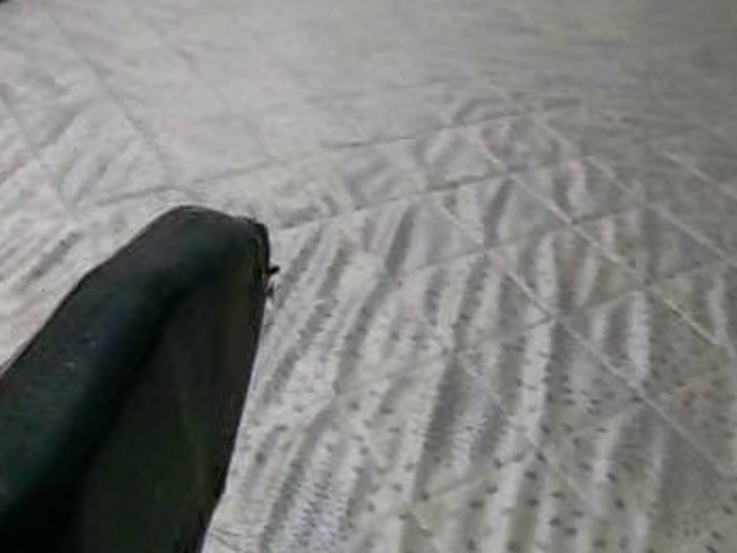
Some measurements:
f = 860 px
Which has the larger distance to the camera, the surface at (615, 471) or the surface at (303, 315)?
The surface at (303, 315)
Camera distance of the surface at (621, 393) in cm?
58.5 cm
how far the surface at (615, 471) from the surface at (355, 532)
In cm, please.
16.4 cm
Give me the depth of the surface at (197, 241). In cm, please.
8.7 cm
